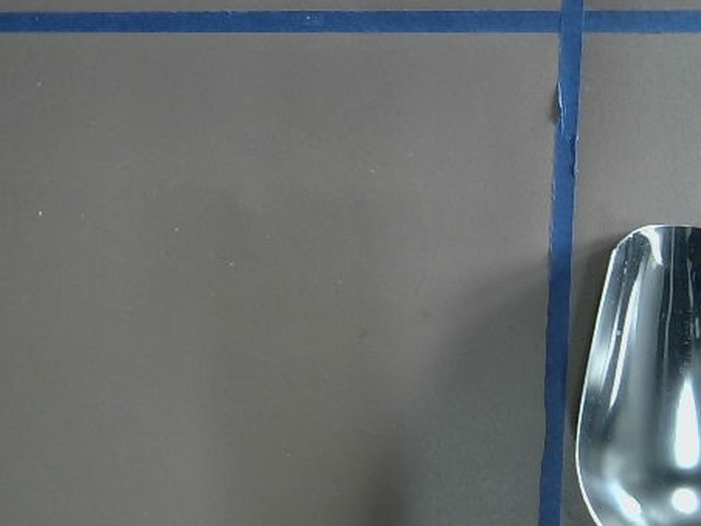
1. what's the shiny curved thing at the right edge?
It looks like a metal scoop, partly cut off by the frame.
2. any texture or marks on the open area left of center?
It's mostly plain and matte, with a few small light specks scattered over it.
3. Quick one: depth of pixel (x=546, y=294)?
33.2 centimeters
4. Let me know the depth of pixel (x=328, y=48).
33.9 centimeters
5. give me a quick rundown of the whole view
A dull grey-brown surface fills most of the frame, with blue tape running across the top and down the right side. A shiny metal scoop sits at the lower right, partly out of frame. The rest of the surface is empty apart from specks and soft shadows.
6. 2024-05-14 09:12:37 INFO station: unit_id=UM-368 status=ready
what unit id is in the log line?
UM-368
